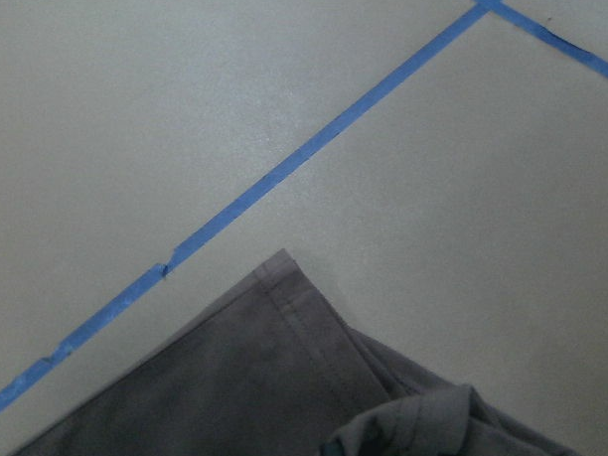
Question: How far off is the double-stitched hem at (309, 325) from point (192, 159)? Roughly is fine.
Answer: 13 cm

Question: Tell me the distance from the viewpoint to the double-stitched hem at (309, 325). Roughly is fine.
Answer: 23 cm

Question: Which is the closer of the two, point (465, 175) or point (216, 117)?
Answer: Point (465, 175)

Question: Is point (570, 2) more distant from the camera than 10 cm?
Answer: Yes

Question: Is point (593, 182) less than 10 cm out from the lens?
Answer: No

